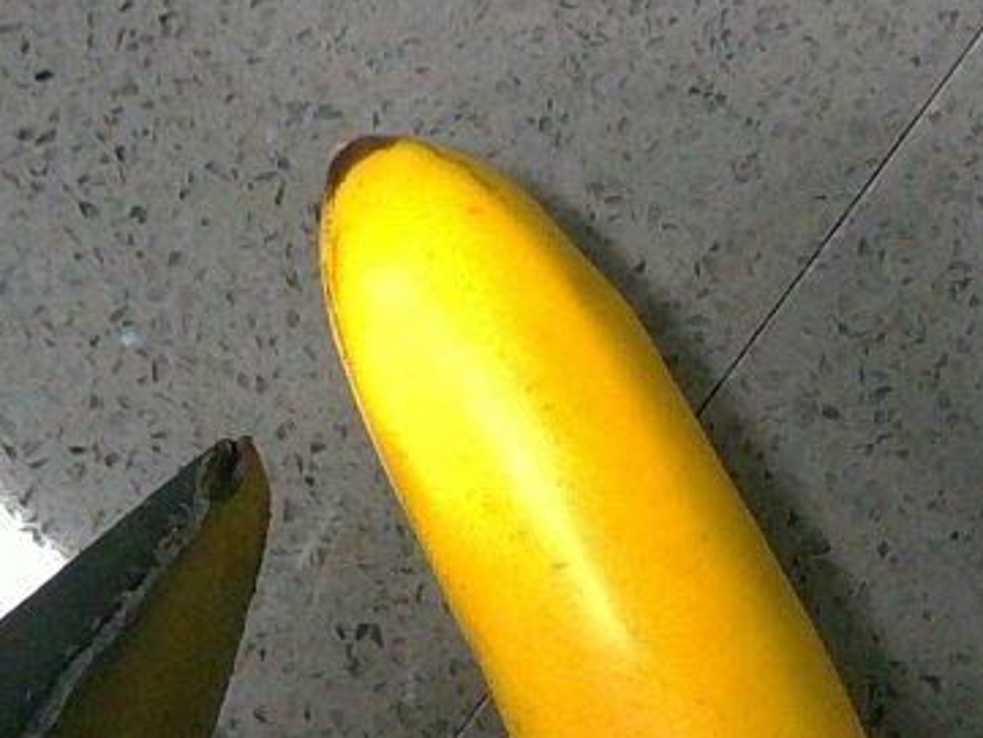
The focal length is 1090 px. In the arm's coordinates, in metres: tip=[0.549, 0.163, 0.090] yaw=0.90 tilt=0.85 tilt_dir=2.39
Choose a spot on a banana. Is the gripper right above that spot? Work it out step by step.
Banana: at (570, 529)
Spot straight below the gripper: (637, 480)
Gap right in the image ≈ -0.008 m
Gap up in the image ≈ -0.005 m
Image right, in the arm's axes = (cos(yaw), sin(yaw)) = (cos(0.90), sin(0.90)) = (0.622, 0.783)
Image up, in the arm's axes = (-sin(yaw), cos(yaw)) = (-0.783, 0.622)
Move = gap right * image right + gap up * image up = -0.008 * (0.622, 0.783) + (-0.005) * (-0.783, 0.622) = (-0.001, -0.009) m
Goal = tip + move = (0.549, 0.163) + (-0.001, -0.009) = (0.548, 0.154) m
Length of the move = sqrt((-0.001)^2 + (-0.009)^2) = 0.009 m
Lined up (within 0.02 m)? 0.009 < 0.02, so yes
